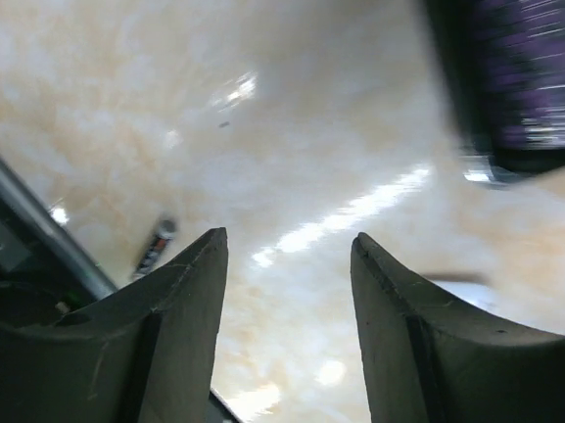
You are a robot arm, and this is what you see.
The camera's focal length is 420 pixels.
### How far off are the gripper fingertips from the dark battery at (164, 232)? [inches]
About 4.0 in.

